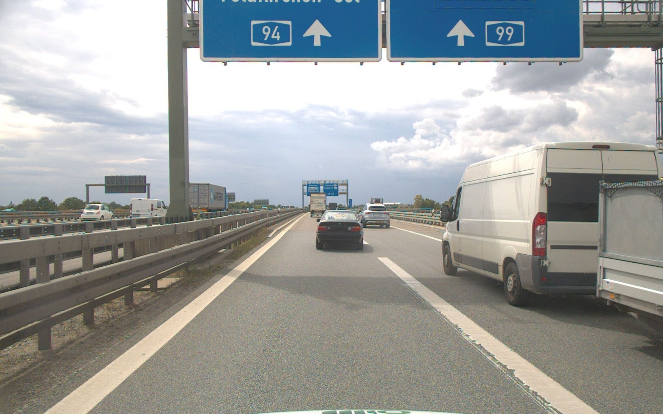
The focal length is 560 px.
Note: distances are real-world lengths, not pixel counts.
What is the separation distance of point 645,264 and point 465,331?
2187 mm

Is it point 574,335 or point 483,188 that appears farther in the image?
point 483,188

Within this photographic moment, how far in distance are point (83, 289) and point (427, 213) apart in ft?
133

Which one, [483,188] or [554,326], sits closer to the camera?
[554,326]

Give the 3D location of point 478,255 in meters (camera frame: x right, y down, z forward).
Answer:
(2.69, 0.93, 10.60)

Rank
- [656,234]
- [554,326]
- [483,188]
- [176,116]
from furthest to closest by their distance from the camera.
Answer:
[176,116], [483,188], [554,326], [656,234]

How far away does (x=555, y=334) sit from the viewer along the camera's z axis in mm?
6887

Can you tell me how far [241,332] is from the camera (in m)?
6.74

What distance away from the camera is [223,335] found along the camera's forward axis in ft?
21.6

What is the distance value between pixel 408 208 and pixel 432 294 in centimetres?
5154

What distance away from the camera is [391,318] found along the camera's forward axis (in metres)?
7.66

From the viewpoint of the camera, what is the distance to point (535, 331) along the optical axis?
696 cm

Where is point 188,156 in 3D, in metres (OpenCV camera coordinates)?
(-4.06, -1.24, 15.25)

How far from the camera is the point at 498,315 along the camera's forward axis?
7.97m

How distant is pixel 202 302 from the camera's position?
29.2ft

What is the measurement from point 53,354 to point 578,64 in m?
14.1

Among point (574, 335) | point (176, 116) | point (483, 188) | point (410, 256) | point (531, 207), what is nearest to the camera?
point (574, 335)

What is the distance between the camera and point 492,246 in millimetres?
9841

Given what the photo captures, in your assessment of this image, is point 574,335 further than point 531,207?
No

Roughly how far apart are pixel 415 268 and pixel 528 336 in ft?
23.9

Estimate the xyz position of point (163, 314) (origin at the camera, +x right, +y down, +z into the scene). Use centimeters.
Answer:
(-251, 154, 807)

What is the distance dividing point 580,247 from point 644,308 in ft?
5.67

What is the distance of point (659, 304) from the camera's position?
550cm
